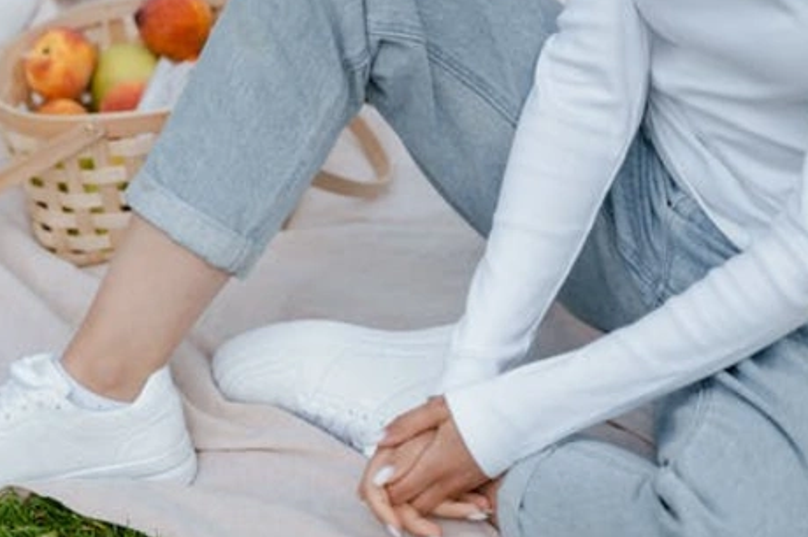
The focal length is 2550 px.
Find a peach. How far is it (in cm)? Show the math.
Pixel: (174, 23)
Edge pixels: (136, 11), (208, 34)
Size in the image = √((208 − 136)² + (34 − 11)²) = 76 px
Real size ≈ 7.0 cm
Depth = focal length × real size / size in the image = 2550 × 7.0 / 76 = 234.9 cm
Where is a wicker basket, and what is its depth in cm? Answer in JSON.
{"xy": [85, 148], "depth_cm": 220.3}
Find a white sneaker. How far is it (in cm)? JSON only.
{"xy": [28, 446], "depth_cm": 197.8}
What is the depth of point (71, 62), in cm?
235.8
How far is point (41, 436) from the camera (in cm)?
197.5
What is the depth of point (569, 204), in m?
1.916
